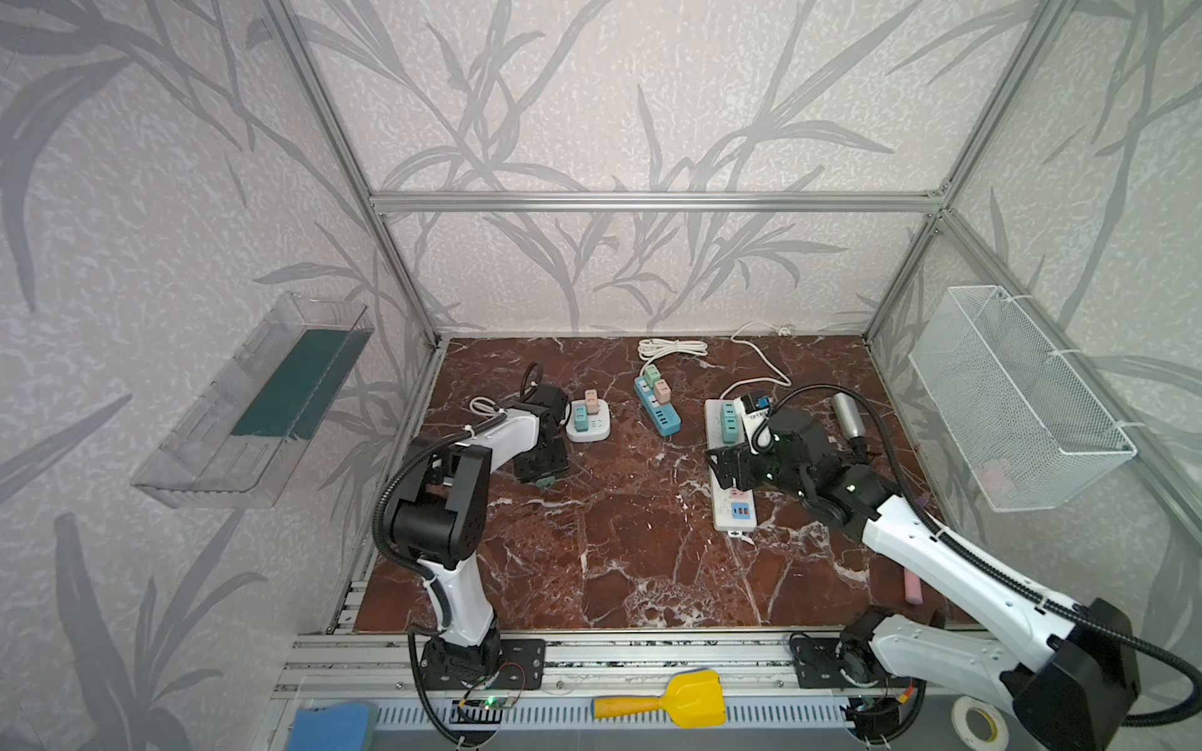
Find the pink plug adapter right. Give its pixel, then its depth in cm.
(662, 390), 103.8 cm
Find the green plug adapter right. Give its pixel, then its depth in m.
(652, 375), 1.070 m
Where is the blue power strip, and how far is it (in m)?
(663, 417), 1.048 m
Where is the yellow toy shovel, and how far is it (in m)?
(693, 698), 0.716 m
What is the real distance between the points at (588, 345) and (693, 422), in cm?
36.1
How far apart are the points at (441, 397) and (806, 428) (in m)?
0.87
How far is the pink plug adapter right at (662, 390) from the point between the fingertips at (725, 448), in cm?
26.9
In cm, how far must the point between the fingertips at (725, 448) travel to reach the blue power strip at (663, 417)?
26.2
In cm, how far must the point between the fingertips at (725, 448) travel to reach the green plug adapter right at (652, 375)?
31.7
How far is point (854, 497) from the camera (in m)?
0.55
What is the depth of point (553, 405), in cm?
82.8
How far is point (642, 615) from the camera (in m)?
0.81
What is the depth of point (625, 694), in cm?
74.3
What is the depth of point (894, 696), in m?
0.73
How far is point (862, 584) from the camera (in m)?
0.85
